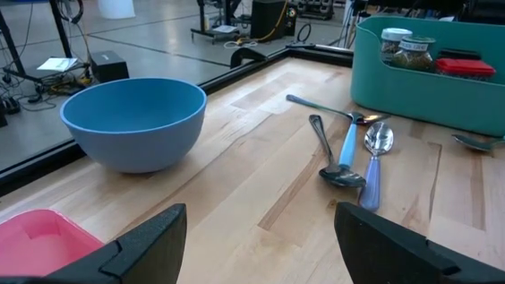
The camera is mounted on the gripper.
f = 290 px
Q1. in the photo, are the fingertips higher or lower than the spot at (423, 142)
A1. lower

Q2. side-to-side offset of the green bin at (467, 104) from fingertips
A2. 30.3 cm right

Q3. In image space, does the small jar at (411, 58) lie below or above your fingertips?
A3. above

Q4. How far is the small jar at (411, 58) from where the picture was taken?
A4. approx. 42.2 cm

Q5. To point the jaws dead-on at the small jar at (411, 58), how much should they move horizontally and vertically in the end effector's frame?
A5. 24.5 cm right; 5.7 cm up

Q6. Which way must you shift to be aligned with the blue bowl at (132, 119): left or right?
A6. left

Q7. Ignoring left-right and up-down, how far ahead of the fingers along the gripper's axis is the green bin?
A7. approx. 29.9 cm

